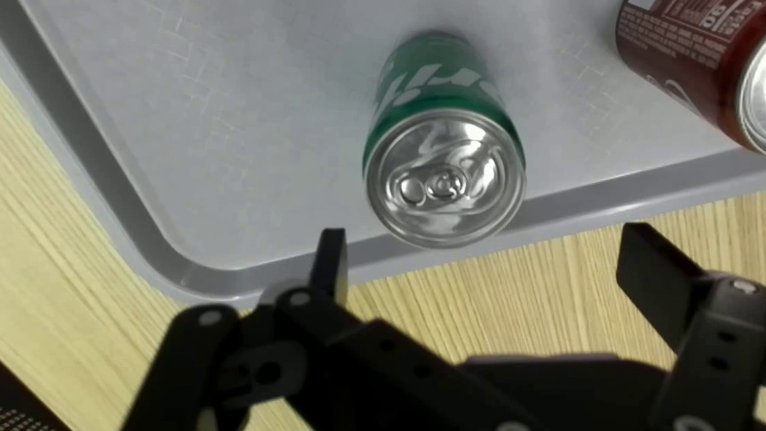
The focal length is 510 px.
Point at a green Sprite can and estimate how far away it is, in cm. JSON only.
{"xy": [443, 160], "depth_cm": 16.5}
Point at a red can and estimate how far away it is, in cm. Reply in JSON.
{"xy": [721, 32], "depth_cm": 16.3}
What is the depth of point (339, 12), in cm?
24.4
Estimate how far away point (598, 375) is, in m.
0.089
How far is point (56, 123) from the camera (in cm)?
26.0
